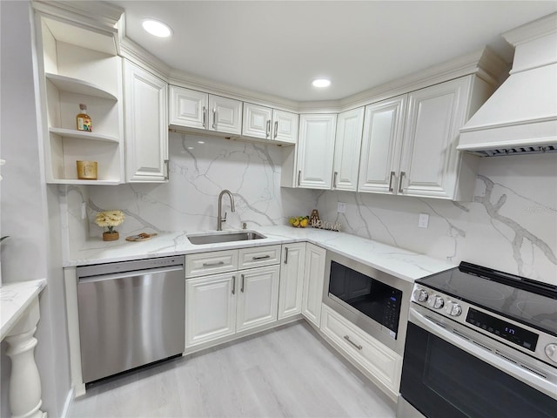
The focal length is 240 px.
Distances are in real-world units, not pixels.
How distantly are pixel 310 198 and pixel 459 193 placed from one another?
1727 mm

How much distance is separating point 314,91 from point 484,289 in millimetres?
1937

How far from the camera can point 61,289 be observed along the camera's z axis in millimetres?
1419

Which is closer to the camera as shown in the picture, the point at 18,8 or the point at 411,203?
the point at 18,8

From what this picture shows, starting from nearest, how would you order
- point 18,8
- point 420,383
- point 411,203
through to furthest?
point 18,8
point 420,383
point 411,203

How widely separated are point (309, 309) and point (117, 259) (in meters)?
1.70

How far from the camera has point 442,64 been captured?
1588 millimetres

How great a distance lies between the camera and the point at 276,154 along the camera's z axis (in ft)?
9.23

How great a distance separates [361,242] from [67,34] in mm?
2512

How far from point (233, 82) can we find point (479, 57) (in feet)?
5.66

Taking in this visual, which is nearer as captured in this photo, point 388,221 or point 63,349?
point 63,349

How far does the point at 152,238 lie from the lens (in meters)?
2.08

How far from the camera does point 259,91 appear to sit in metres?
2.25

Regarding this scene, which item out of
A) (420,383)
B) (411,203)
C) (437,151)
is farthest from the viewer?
(411,203)

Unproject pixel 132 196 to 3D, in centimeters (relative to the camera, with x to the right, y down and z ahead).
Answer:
(-129, -11, 212)

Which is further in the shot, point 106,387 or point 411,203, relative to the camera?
point 411,203

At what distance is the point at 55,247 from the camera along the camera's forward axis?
133cm

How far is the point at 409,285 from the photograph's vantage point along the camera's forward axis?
1492 mm

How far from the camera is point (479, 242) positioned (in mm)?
1672

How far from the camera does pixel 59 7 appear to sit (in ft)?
3.82

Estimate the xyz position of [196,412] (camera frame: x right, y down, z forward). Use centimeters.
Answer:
(-52, 129, 152)

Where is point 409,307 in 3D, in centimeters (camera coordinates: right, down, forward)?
(80, 61, 147)

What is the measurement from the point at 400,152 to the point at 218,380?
2.21m
